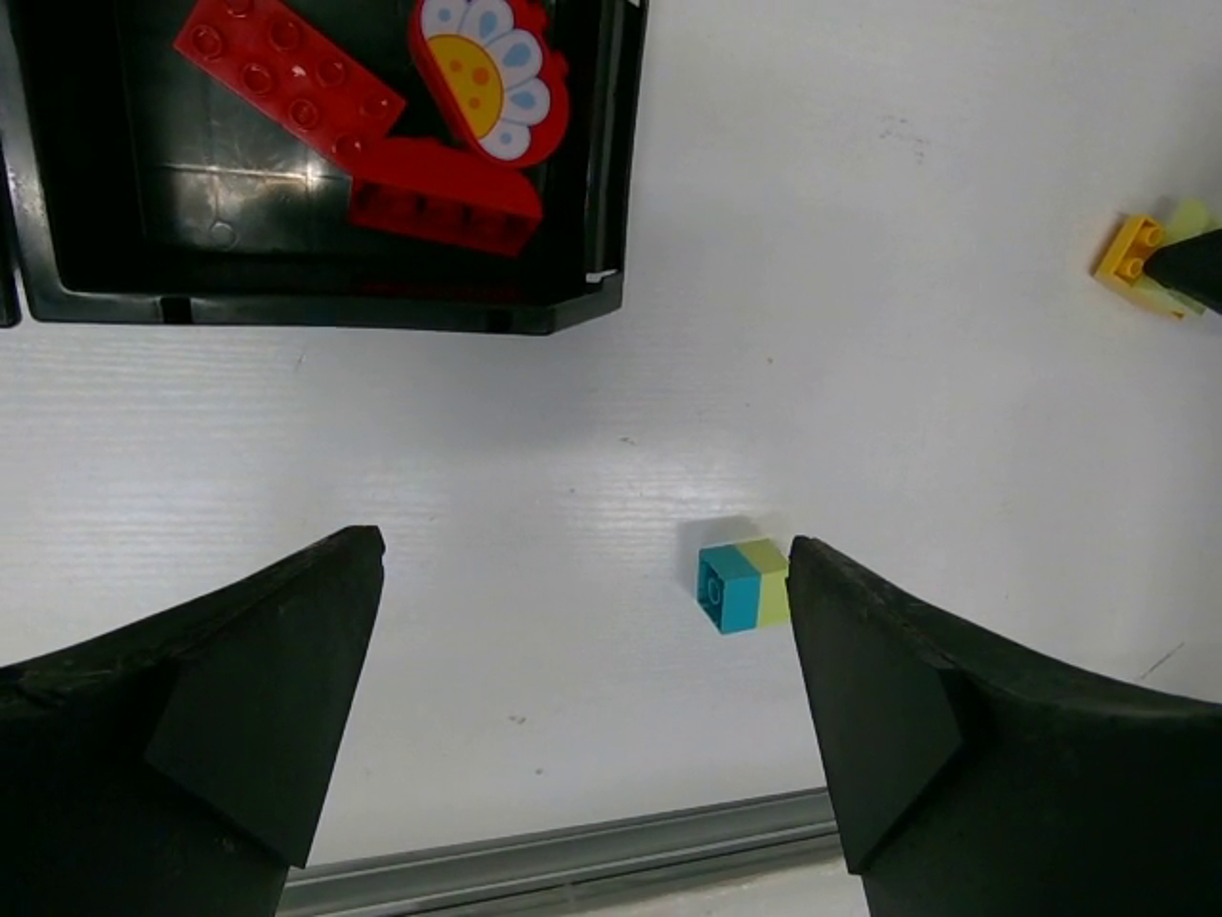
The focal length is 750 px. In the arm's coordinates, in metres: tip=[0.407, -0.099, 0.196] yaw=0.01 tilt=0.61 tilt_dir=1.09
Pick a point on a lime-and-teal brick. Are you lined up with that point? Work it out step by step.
Lime-and-teal brick: at (739, 581)
Going straight down, the gripper lands at: (463, 359)
Offset right in the image ≈ 0.121 m
Offset up in the image ≈ -0.109 m
Image right, in the arm's axes = (cos(yaw), sin(yaw)) = (cos(0.01), sin(0.01)) = (1.000, 0.010)
Image up, in the arm's axes = (-sin(yaw), cos(yaw)) = (-0.010, 1.000)
Move = offset right × image right + offset up × image up = 0.121 × (1.000, 0.010) + (-0.109) × (-0.010, 1.000) = (0.122, -0.108) m
New position = tip + move = (0.407, -0.099) + (0.122, -0.108) = (0.529, -0.207) m
Distance to move = √(0.122² + (-0.108)²) = 0.163 m
Lined up (within 0.02 m)? 0.163 ≥ 0.02, so no
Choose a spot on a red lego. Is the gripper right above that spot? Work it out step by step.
Red lego: at (422, 190)
Going straight down, the gripper lands at: (463, 359)
Offset right in the image ≈ -0.015 m
Offset up in the image ≈ 0.067 m
Image right, in the arm's axes = (cos(yaw), sin(yaw)) = (cos(0.01), sin(0.01)) = (1.000, 0.010)
Image up, in the arm's axes = (-sin(yaw), cos(yaw)) = (-0.010, 1.000)
Move = offset right × image right + offset up × image up = -0.015 × (1.000, 0.010) + 0.067 × (-0.010, 1.000) = (-0.016, 0.067) m
New position = tip + move = (0.407, -0.099) + (-0.016, 0.067) = (0.391, -0.032) m
Distance to move = √((-0.016)² + 0.067²) = 0.069 m
Lined up (within 0.02 m)? 0.069 ≥ 0.02, so no
